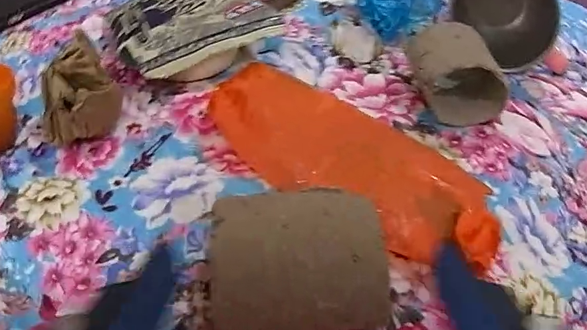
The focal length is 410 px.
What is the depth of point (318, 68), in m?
0.242
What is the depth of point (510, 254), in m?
0.150
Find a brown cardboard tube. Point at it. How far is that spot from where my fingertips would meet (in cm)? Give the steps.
Where the fingertips would meet: at (306, 246), depth ≈ 12.9 cm
Brown cardboard tube: at (296, 262), depth ≈ 11.7 cm
Ahead = object depth - fingertip depth = 11.7 - 12.9 = -1.2 cm
Right of the fingertips ≈ -0.3 cm
Down from the fingertips ≈ 0.2 cm
Total distance = √(ahead² + right² + down²) = √((-1.2)² + (-0.3)² + 0.2²) = 1.3 cm
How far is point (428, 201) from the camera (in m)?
0.162
